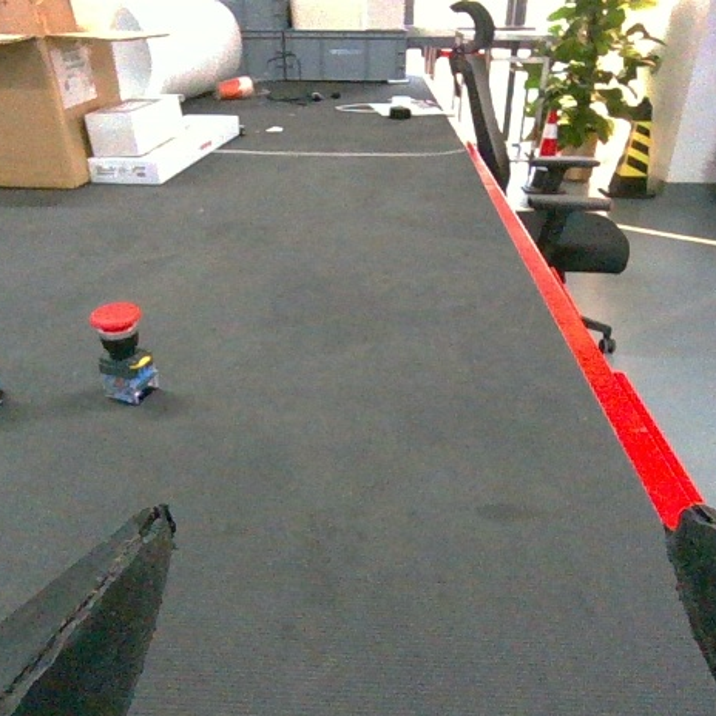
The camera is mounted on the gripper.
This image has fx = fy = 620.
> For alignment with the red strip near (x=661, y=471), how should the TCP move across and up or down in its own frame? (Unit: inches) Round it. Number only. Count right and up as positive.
(+8, -8)
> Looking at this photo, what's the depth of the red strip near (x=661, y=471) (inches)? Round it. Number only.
18
